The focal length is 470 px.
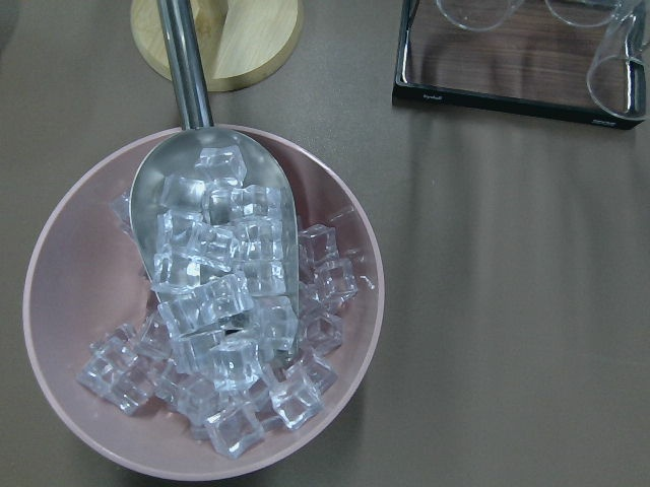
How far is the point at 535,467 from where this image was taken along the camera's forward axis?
333 mm

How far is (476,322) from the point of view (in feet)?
1.171

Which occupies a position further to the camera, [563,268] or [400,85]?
[400,85]

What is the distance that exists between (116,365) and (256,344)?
9.0 cm

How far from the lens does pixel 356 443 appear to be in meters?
0.333

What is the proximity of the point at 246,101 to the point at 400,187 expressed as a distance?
149mm

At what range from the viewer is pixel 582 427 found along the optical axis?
340mm

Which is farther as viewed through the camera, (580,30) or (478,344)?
(580,30)

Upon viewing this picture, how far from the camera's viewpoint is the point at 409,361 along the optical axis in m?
0.348

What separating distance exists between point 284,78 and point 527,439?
0.342 m

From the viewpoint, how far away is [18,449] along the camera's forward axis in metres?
0.325

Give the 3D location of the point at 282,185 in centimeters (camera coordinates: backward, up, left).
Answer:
(-28.4, 3.4, 2.6)

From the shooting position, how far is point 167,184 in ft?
0.916

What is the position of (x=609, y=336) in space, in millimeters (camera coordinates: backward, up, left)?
(-358, -72, -216)

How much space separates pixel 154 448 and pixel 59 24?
36.8cm

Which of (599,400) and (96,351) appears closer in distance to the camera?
(96,351)

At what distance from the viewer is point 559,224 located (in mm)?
379
